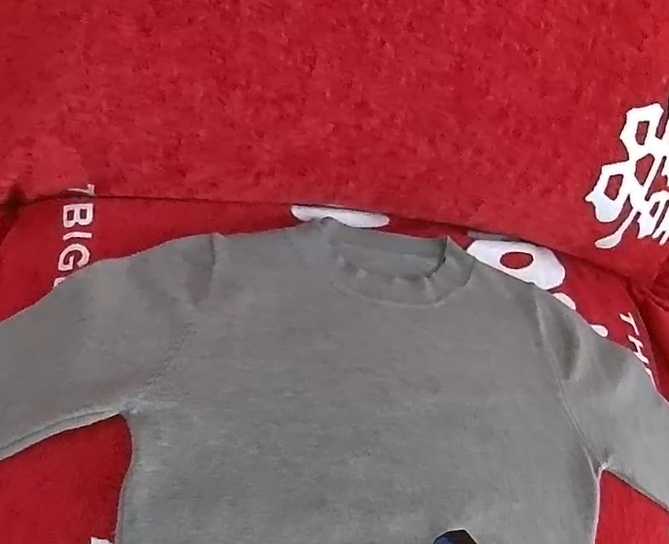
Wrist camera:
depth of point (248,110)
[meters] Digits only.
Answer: 0.402
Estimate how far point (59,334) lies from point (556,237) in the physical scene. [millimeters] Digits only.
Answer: 495
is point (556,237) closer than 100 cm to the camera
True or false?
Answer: true
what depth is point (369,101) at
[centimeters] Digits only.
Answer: 40.5
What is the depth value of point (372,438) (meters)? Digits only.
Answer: 0.378
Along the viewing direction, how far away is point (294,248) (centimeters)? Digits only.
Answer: 47.4
